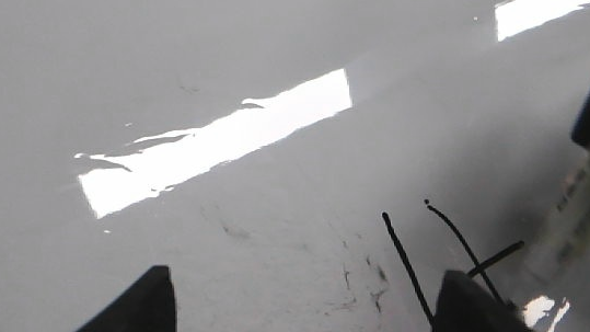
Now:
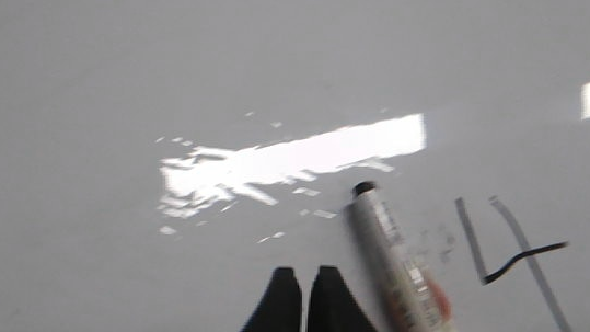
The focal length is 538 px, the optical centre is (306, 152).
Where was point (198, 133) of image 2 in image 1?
[1, 201]
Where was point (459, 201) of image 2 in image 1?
[385, 216]
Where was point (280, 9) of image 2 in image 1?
out of view
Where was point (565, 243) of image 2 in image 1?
[521, 242]
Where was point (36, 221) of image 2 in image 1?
out of view
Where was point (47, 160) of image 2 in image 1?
out of view
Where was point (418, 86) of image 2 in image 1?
[311, 70]
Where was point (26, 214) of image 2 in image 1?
out of view
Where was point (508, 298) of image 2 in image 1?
out of view
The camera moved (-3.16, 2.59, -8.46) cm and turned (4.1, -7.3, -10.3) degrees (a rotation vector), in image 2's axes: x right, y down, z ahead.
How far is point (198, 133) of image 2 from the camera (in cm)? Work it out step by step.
Same point in image 1: (1, 201)
Lens distortion: small
Corrected for the turn = (1, 201) rotated by (-4.1, 7.3, 10.3) degrees = (77, 189)
Shift in x = 77 − 198 = -121 px
Pixels from centre = 77 − 306 = -229 px
Depth = (focal length × move right − pixels from centre × move ahead) / shift = (538 × (-3.16) − (-229) × (-8.46)) / (-121) = (-1700.08 − 1937.34) / (-121) = -3637.42 / (-121) = 30.1 cm
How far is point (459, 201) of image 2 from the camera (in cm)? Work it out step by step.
Same point in image 1: (385, 216)
Lens distortion: small
Corrected for the turn = (385, 216) rotated by (-4.1, 7.3, 10.3) degrees = (441, 277)
Shift in y = 277 − 201 = 76 px
Pixels from centre = 277 − 152 = 125 px
Depth = (focal length × move down − pixels from centre × move ahead) / shift = (538 × 2.59 − 125 × (-8.46)) / 76 = (1393.42 − (-1057.5)) / 76 = 2450.92 / 76 = 32.2 cm
